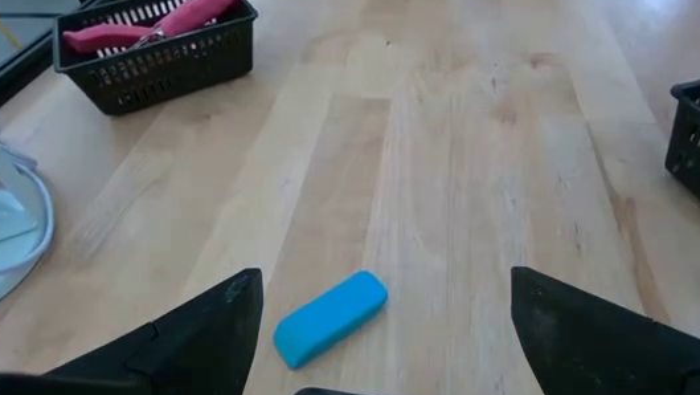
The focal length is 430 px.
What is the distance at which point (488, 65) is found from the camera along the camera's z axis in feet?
1.27

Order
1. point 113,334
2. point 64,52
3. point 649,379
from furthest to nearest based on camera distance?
1. point 64,52
2. point 113,334
3. point 649,379

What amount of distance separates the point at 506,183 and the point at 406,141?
78 mm

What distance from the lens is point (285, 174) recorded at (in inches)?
11.87

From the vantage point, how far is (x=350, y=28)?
0.46 metres

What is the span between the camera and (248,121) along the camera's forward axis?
0.35 m

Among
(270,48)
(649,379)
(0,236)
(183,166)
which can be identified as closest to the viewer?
(649,379)

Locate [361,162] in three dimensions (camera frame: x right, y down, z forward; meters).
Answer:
(0.008, -0.025, 0.306)

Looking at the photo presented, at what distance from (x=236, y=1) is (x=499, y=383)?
35.6cm

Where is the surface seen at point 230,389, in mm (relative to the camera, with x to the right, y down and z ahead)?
(-24, 38, 84)

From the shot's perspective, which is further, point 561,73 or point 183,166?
point 561,73

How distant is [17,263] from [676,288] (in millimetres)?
358

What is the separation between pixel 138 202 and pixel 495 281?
23.6 cm

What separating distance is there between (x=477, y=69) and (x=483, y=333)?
25.4cm

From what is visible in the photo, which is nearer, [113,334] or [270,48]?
[113,334]

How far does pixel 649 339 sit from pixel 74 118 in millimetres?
428

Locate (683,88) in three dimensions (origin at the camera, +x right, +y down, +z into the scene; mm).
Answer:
(189, -62, 245)

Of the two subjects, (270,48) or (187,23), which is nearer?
(187,23)

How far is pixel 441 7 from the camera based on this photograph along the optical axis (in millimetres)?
481

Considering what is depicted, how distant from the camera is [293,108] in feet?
1.18

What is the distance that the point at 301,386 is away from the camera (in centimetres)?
19.6

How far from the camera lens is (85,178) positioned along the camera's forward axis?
1.027ft

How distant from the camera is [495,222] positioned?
25.9 centimetres
